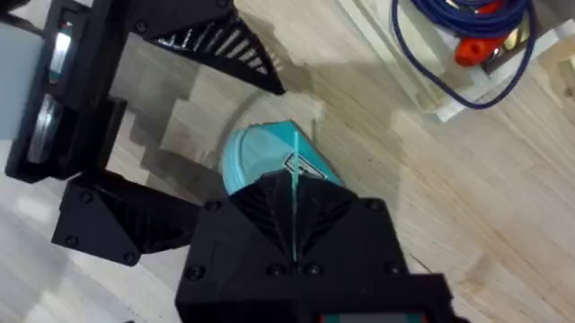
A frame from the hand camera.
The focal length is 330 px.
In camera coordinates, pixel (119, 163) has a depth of 30.9 centimeters.
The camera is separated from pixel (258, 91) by 28.9 centimeters.
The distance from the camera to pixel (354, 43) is 27.7 centimeters.
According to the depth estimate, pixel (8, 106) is 15.8 centimeters from the camera.
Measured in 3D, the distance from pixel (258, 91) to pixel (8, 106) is 17.3 centimeters.
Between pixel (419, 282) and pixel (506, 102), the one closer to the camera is pixel (419, 282).
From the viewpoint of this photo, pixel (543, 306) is 29.8 centimeters away.
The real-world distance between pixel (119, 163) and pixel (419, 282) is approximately 28.9 centimeters.
